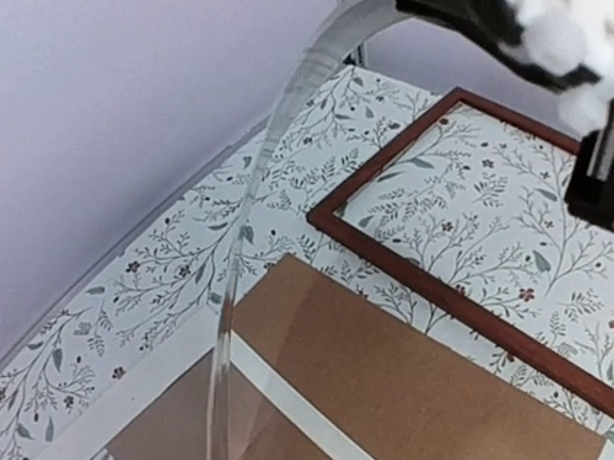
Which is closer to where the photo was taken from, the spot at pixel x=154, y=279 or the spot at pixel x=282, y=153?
The spot at pixel x=154, y=279
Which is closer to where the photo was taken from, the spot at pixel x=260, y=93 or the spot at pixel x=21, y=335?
The spot at pixel x=21, y=335
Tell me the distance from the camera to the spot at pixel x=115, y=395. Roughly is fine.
492 mm
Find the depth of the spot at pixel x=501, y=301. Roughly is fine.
494 mm
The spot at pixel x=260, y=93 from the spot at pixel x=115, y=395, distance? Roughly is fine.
483 mm
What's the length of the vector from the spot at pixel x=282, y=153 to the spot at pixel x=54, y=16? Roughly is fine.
361 mm
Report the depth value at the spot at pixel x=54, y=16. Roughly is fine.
450 mm
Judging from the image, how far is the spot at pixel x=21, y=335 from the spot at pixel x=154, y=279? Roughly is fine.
202 mm
